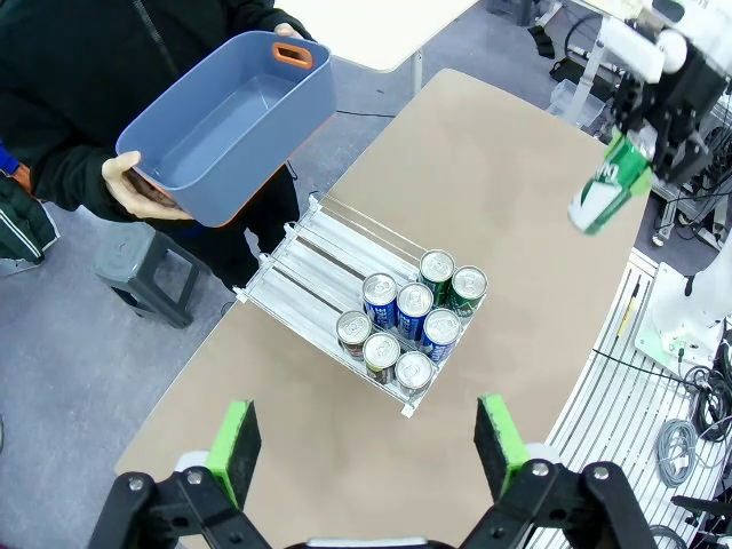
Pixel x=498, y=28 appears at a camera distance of 2.38m.
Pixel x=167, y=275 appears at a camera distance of 1.75m.
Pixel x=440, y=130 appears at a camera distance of 0.87m.
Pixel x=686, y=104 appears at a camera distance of 0.28m.
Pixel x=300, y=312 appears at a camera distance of 0.72m.
